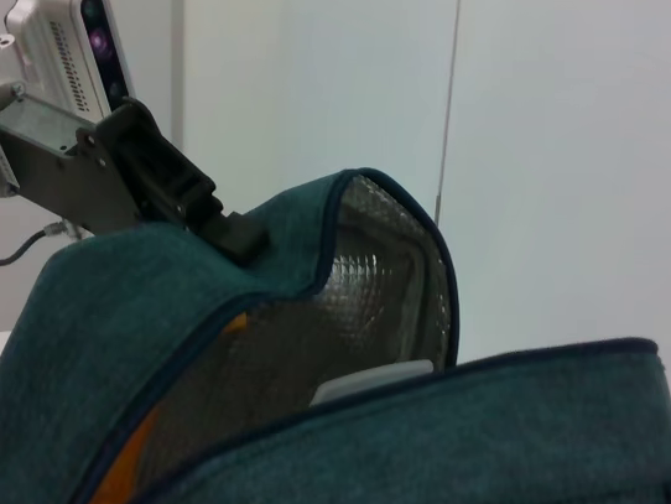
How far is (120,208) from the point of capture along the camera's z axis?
0.334m

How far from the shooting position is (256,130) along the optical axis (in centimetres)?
93.8

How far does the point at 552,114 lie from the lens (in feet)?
1.613

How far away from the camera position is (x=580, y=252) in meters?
0.486

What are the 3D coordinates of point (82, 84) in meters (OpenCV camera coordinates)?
(-0.159, -0.105, 0.472)

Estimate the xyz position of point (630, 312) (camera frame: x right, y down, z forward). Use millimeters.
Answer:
(178, 37, 458)

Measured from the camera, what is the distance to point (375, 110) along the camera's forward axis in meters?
0.679

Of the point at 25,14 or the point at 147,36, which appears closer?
the point at 25,14

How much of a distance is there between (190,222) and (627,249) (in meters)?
0.274

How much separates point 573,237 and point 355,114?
28.8cm

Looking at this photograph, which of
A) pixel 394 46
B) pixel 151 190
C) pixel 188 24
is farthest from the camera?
pixel 188 24

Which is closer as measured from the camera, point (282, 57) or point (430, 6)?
point (430, 6)

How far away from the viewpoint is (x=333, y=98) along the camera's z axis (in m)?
0.751

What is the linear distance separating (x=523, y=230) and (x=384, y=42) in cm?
23.0

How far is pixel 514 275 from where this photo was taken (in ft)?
1.778

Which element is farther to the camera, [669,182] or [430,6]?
[430,6]

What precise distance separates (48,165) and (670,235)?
13.09 inches

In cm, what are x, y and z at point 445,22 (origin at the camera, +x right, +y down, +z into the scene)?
(8.4, -17.6, 57.9)

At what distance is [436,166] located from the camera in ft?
1.987

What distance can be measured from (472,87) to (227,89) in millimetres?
533

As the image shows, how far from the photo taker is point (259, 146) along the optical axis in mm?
940

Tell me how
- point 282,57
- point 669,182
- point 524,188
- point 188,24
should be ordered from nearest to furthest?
point 669,182 → point 524,188 → point 282,57 → point 188,24

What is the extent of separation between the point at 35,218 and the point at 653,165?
112.7cm
